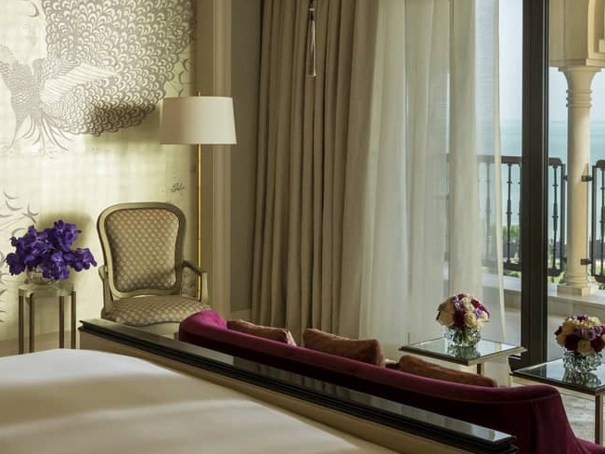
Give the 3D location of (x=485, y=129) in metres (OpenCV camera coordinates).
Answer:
(0.99, -0.52, 5.31)

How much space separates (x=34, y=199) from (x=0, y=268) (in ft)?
1.39

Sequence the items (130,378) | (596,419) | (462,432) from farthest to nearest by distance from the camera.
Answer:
1. (596,419)
2. (130,378)
3. (462,432)

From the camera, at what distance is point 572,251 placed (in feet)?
19.6

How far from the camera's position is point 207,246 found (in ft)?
20.9

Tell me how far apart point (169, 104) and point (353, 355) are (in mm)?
3062

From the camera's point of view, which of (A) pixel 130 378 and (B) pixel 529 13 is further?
(B) pixel 529 13

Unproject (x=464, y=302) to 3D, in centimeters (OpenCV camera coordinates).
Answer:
(69, 32, 421)

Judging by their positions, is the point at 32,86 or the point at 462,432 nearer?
the point at 462,432

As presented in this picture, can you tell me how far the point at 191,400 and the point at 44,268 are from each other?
2.63 m

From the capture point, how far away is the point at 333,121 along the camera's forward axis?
601 centimetres

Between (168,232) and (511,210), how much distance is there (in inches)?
78.8

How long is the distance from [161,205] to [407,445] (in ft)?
12.1

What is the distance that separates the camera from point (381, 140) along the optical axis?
5.74 m

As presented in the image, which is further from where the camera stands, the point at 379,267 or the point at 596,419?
the point at 379,267

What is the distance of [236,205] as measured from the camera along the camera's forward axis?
6.50 metres

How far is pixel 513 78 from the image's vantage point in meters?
5.38

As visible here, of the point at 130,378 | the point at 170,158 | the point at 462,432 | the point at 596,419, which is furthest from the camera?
the point at 170,158

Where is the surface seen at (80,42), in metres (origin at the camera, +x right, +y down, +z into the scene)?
(-1.27, -1.06, 5.75)

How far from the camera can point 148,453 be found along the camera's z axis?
95.2 inches

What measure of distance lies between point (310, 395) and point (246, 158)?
12.8 feet

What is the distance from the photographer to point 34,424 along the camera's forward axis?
268 cm

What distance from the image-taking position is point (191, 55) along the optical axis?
632cm
